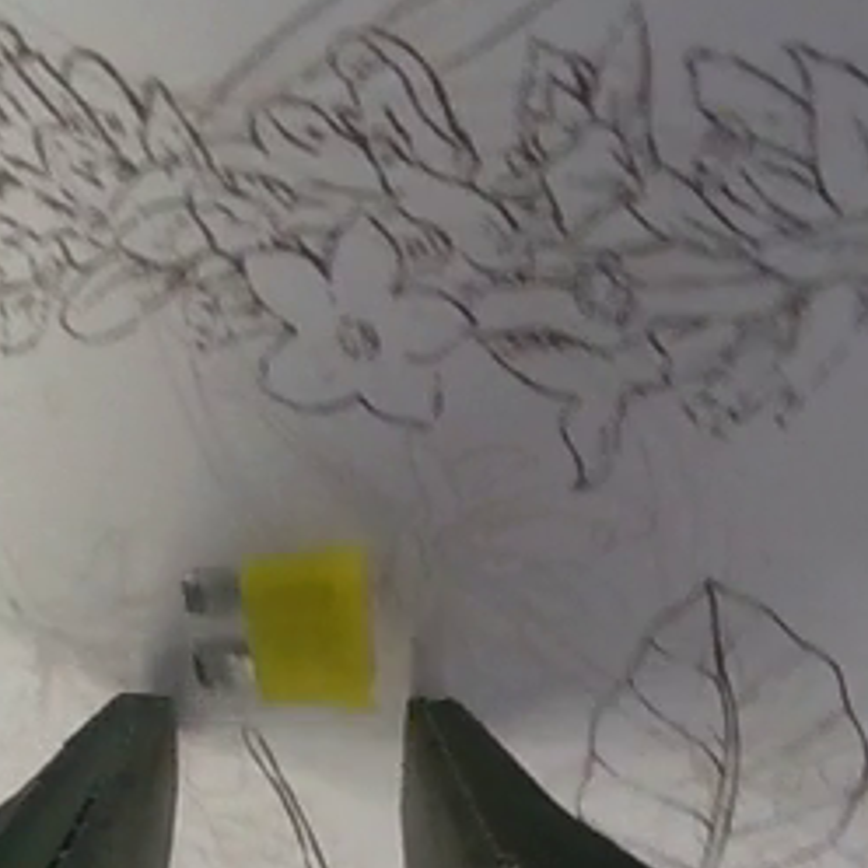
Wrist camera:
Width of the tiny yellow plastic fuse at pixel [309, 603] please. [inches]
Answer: 0.5
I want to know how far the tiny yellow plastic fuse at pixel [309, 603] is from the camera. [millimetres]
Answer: 144
